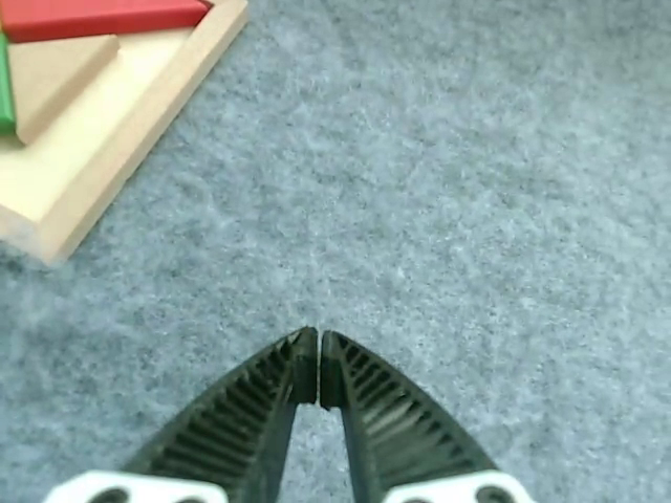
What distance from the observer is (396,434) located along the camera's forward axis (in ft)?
0.289

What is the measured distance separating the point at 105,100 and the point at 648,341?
0.212 m

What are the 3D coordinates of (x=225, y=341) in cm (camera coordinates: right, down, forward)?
(-3.8, 2.8, 14.8)

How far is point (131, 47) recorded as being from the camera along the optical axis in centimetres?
17.1

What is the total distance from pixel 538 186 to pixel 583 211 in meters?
0.020

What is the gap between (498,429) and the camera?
15.5 cm

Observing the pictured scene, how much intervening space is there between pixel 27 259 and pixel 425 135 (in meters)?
0.143

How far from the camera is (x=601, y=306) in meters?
0.177

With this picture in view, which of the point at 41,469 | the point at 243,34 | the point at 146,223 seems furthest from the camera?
the point at 243,34

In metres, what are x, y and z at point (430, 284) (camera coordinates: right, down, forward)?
(0.029, 0.012, 0.167)

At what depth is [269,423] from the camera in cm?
9.2

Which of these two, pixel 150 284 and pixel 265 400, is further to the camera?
pixel 150 284

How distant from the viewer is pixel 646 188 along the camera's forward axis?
19.8 centimetres

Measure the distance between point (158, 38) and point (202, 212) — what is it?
0.229 feet

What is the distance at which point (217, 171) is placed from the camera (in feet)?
0.543

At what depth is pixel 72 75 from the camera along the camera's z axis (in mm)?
160

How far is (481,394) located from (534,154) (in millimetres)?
99

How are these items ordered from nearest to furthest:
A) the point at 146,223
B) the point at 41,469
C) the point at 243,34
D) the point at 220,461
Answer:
the point at 220,461 < the point at 41,469 < the point at 146,223 < the point at 243,34

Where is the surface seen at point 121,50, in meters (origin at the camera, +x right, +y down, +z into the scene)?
(-0.081, -0.072, 0.169)

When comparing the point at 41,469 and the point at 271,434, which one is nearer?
the point at 271,434

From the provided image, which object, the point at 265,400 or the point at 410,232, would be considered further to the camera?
the point at 410,232

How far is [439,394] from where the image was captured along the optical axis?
156mm
